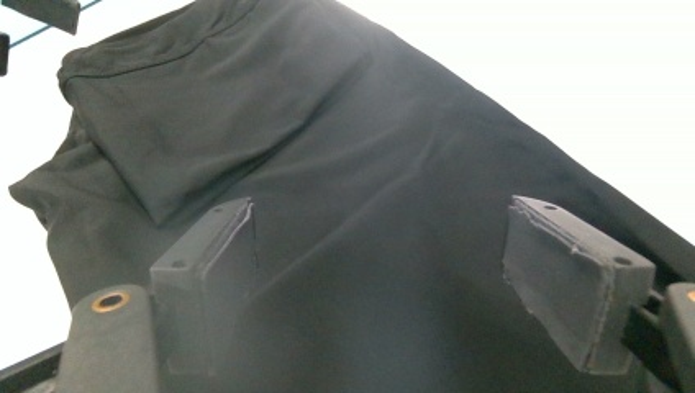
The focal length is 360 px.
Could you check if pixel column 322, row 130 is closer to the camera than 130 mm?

no

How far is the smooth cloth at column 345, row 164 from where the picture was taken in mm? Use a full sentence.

The distance between the camera and the smooth cloth at column 345, row 164 comes out to 176 mm.

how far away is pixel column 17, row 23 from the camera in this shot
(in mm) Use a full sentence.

The image puts pixel column 17, row 23 at a depth of 330 mm.

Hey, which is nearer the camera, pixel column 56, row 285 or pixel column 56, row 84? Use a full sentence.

Of pixel column 56, row 285 and pixel column 56, row 84, the shallower in depth is pixel column 56, row 285.

